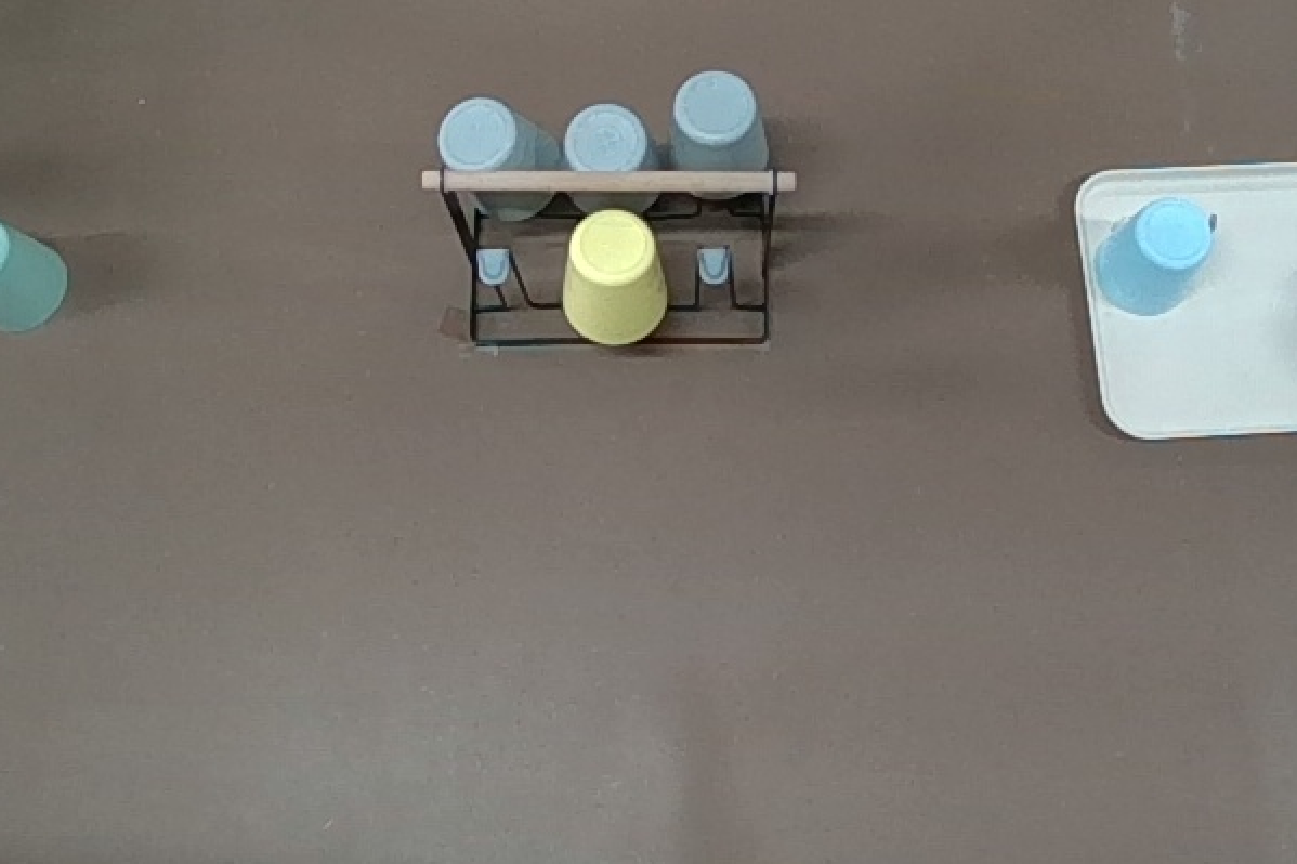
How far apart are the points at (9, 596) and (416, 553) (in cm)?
30.1
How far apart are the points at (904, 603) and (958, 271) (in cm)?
26.6
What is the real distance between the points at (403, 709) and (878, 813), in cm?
34.6
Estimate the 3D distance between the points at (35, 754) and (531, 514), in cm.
38.8
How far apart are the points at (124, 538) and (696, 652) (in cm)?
43.5
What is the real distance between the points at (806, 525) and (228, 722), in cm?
44.3
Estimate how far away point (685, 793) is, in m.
0.996
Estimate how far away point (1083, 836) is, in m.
0.989
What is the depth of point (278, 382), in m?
1.098
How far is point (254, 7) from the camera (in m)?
1.205
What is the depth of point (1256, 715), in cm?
101.2
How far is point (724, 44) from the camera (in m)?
1.191
